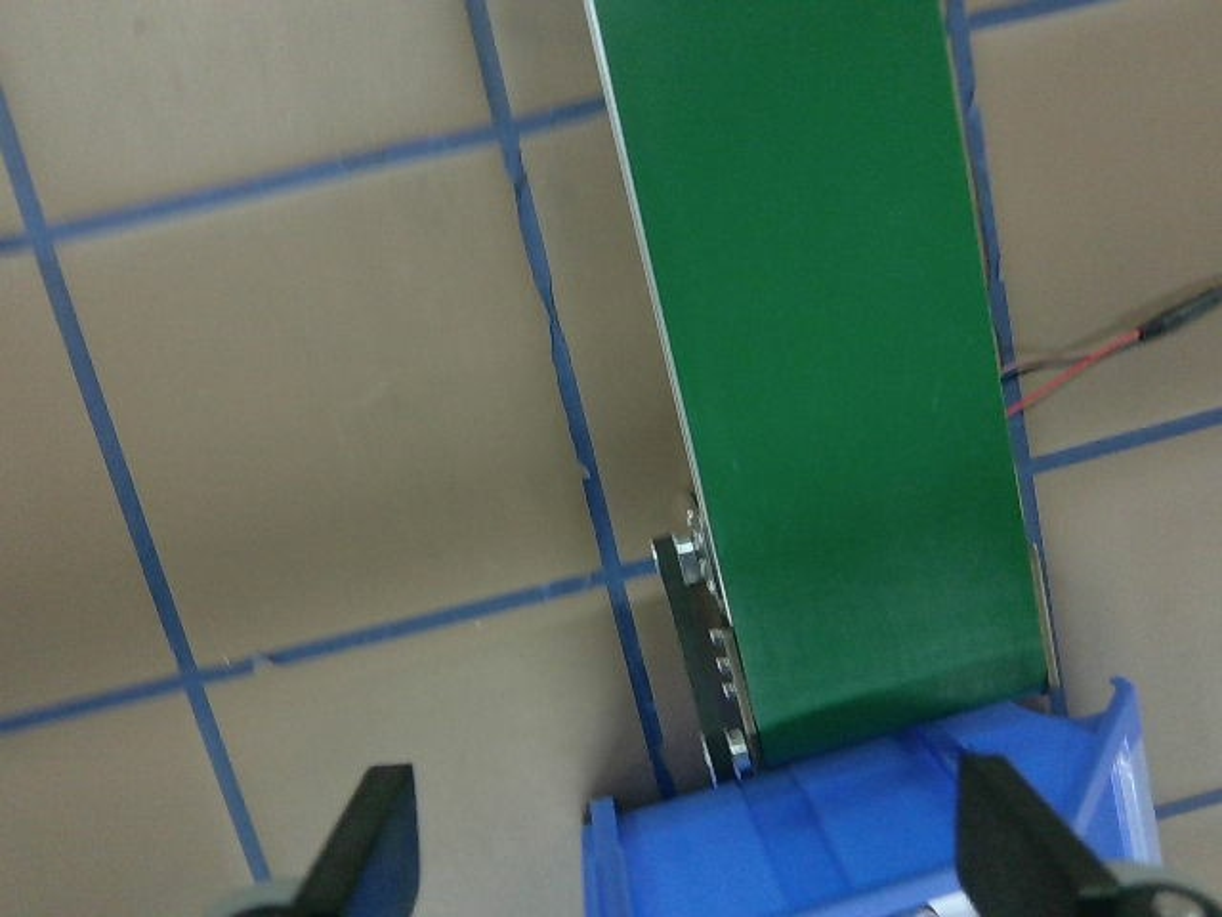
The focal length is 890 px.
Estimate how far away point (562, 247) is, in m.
0.46
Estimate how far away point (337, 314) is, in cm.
45.5
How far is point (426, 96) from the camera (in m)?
0.44
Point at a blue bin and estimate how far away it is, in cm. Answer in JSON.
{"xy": [842, 831], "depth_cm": 43.8}
